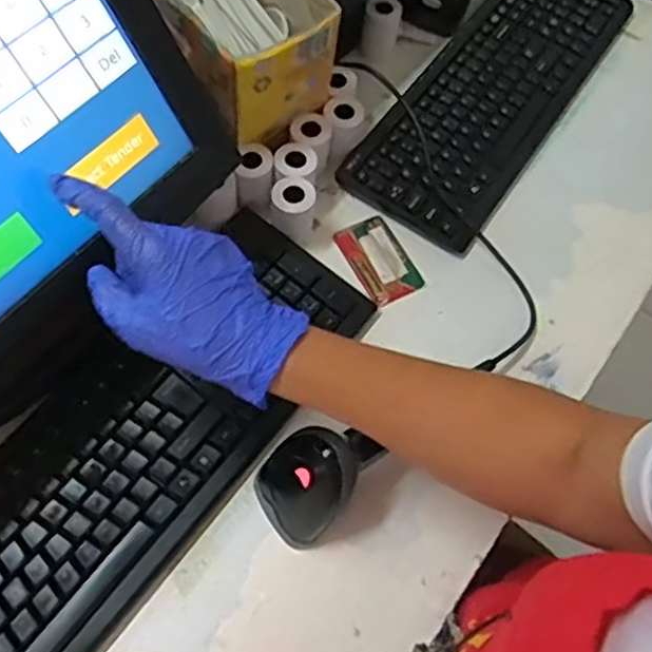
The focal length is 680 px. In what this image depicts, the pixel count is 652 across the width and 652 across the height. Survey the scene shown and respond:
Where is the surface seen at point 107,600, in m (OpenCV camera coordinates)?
(-0.150, 0.188, 0.473)

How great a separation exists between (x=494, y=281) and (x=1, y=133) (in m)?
0.42

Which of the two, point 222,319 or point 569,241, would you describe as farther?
point 569,241

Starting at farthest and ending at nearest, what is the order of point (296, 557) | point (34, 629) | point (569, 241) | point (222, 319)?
point (569, 241) → point (296, 557) → point (34, 629) → point (222, 319)

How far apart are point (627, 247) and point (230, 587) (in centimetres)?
45.3

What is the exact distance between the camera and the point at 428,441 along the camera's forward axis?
40.5 cm

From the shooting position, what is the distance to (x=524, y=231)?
63.2 centimetres

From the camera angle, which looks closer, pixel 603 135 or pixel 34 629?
pixel 34 629

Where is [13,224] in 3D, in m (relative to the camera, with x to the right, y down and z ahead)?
(-0.194, -0.063, 0.408)

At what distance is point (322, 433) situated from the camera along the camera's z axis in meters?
0.47

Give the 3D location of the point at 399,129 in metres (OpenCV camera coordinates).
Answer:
(0.072, -0.193, 0.659)

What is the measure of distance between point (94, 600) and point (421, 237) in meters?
0.40

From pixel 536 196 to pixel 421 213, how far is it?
4.55 inches

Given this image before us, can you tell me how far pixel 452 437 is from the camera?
0.40m

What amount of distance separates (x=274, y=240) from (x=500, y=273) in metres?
0.20

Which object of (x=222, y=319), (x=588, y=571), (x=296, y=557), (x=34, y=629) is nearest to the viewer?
(x=588, y=571)

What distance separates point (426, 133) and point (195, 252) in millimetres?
354

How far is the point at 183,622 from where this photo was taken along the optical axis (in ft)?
1.59

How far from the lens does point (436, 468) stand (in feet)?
1.36

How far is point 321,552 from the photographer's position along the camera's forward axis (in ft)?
1.68

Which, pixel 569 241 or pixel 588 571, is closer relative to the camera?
pixel 588 571

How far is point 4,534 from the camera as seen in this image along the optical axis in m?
0.47

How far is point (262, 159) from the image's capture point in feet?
1.95
